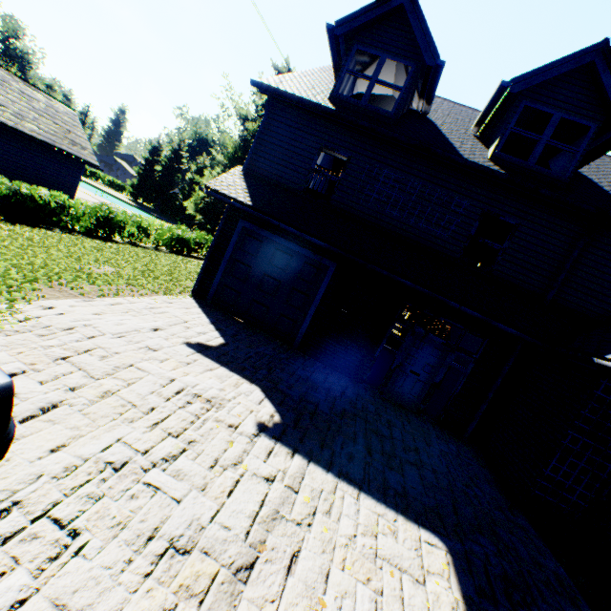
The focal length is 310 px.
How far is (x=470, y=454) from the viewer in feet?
25.9

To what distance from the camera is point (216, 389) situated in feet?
17.7

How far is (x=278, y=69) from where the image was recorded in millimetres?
38000

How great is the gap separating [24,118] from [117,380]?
55.9 feet

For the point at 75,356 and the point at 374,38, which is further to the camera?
the point at 374,38

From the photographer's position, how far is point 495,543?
4.80 meters

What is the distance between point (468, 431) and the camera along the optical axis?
868 cm

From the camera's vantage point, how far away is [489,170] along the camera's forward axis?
26.1 ft

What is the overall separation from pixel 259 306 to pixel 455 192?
6713 millimetres

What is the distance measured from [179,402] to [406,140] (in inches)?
332

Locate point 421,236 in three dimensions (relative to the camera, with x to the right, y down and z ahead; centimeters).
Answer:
(334, -199, 879)

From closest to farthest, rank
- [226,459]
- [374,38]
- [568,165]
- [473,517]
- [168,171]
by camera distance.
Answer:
[226,459] → [473,517] → [568,165] → [374,38] → [168,171]

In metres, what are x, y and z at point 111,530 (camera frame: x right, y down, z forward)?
(-1.77, 2.05, 2.79)

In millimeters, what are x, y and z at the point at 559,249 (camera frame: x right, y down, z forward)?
(6741, -1480, 8094)

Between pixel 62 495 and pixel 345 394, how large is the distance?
240 inches

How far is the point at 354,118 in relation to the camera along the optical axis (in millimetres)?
8578

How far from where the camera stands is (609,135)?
7.87 metres

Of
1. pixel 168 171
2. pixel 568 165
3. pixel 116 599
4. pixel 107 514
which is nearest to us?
pixel 116 599

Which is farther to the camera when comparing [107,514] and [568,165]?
[568,165]

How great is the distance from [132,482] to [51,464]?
2.61ft

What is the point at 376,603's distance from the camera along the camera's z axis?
10.4 ft

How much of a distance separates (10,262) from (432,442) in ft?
37.0
